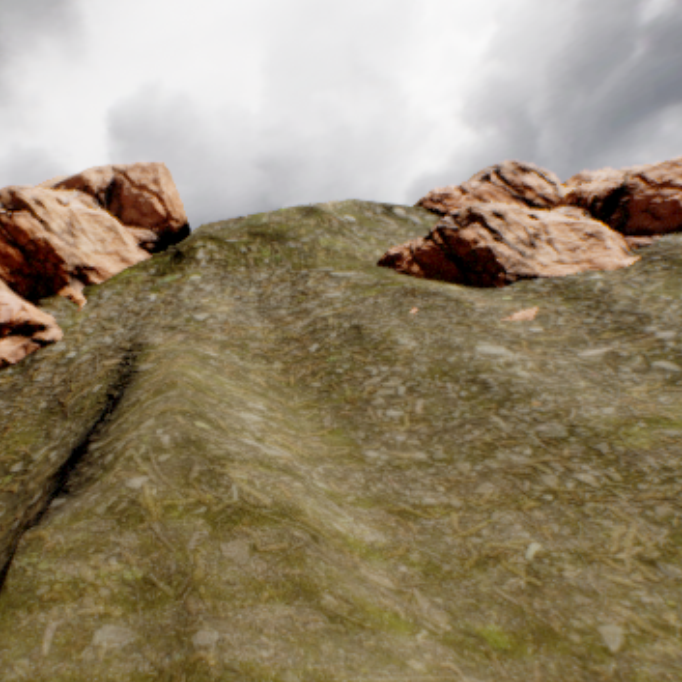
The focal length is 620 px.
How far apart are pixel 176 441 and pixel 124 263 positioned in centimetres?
3951

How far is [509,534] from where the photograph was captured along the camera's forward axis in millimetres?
21587

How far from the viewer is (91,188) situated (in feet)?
205

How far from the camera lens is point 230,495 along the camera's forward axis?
20.8 metres

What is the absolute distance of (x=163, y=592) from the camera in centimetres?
1684

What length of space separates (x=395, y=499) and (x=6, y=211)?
47.9 meters

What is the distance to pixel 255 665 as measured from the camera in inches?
562

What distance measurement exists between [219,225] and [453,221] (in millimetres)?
26590

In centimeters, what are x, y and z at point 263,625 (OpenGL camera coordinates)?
(-211, -770, -1576)

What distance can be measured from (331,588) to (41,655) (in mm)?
8231

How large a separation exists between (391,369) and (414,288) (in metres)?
12.7

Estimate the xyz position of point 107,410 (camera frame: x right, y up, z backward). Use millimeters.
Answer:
(-12487, -3714, -31449)

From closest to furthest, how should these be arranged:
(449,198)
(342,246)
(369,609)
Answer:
(369,609), (342,246), (449,198)

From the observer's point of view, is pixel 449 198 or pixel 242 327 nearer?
pixel 242 327

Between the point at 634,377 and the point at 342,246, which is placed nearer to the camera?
the point at 634,377

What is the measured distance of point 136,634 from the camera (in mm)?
15437

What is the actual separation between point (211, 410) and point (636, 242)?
34.9 m

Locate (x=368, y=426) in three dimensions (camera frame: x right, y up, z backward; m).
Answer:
(1.17, -4.16, -29.54)

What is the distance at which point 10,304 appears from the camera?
48663mm

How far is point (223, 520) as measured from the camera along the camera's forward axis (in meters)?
19.7

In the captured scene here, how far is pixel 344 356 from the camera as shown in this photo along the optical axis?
37053 mm

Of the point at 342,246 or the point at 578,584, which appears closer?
the point at 578,584

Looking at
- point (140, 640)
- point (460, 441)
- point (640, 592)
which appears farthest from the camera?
point (460, 441)
